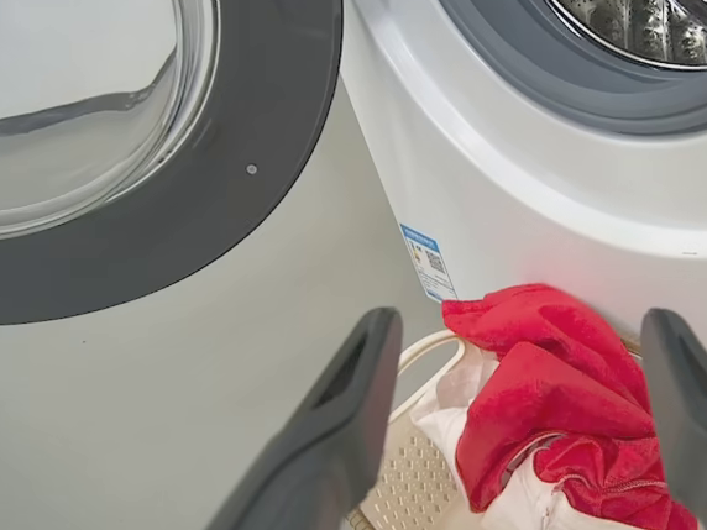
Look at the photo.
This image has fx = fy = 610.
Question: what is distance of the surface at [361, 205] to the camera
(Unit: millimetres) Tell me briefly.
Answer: The surface at [361, 205] sits 1091 mm from the camera.

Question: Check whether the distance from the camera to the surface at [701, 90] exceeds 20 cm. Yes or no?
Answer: Yes

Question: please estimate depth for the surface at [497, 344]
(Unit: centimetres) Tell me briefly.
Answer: The surface at [497, 344] sits 49.0 cm from the camera.

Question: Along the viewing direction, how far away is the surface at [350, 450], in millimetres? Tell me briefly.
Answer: The surface at [350, 450] is at a depth of 84 mm.

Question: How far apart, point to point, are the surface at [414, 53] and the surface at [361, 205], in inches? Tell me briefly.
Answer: Taking depth into account, the surface at [414, 53] and the surface at [361, 205] are 22.5 in apart.

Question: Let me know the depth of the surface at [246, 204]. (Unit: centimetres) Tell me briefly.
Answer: From the lens, the surface at [246, 204] is about 55.2 cm away.

